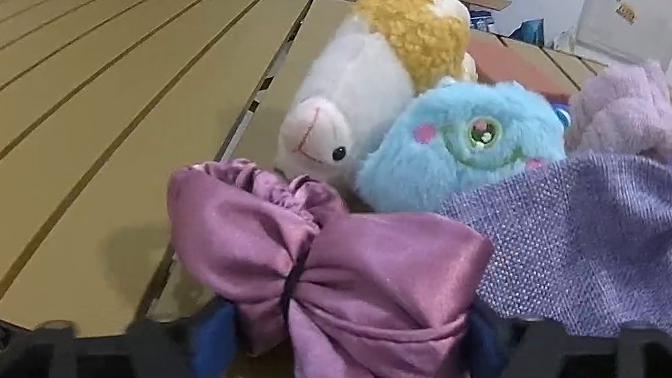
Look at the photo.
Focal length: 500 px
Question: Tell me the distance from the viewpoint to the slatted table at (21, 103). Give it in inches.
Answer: 10.6in

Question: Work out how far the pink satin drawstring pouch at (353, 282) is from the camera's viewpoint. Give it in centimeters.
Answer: 12.1cm

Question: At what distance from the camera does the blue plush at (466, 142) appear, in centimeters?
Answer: 18.3cm

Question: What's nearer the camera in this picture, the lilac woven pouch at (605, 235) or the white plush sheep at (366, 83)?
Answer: the lilac woven pouch

